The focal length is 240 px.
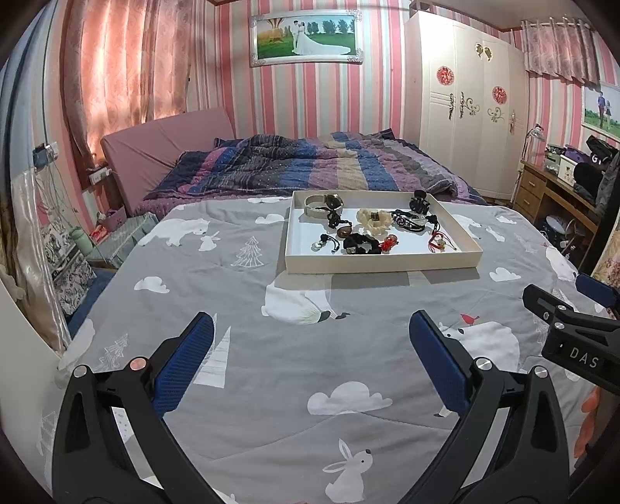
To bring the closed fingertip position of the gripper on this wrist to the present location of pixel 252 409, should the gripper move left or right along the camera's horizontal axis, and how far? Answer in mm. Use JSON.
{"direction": "left", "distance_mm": 54}

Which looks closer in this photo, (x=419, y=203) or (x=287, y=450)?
(x=287, y=450)

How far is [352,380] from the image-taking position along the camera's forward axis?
0.213 meters

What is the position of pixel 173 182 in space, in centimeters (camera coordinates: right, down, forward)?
(-93.9, -44.7, 141.3)

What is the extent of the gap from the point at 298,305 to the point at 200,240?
9.83 inches

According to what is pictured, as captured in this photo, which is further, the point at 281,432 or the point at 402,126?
the point at 402,126

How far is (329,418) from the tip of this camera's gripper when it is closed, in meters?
0.134

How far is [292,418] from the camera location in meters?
0.180

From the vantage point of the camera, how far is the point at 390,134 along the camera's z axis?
2.634m

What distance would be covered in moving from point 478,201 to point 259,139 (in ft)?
5.686

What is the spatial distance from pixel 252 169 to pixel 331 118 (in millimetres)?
1674

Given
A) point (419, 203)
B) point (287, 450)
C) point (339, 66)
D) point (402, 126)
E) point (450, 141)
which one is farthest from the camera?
point (402, 126)

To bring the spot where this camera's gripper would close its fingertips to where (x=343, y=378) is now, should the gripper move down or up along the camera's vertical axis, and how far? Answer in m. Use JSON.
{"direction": "down", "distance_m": 0.098}

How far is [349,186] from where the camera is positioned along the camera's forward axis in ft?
4.006

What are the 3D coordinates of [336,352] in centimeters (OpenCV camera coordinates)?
(2.9, 11.5, 24.2)

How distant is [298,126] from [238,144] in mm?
1051

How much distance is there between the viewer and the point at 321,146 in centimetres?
202.7

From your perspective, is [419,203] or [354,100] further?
[354,100]

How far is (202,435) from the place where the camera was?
15.6 centimetres

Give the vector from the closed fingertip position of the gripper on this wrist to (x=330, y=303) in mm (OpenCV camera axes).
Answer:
(27, 38, 171)

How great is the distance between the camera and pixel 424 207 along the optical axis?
487 mm

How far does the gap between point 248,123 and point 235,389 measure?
3.149m

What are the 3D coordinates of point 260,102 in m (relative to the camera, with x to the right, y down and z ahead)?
(-0.620, -1.813, 2.563)

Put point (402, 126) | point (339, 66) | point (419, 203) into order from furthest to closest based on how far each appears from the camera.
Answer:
1. point (402, 126)
2. point (339, 66)
3. point (419, 203)

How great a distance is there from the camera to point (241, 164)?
1653 millimetres

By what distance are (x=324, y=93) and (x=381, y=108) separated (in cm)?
71.5

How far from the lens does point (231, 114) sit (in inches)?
104.64
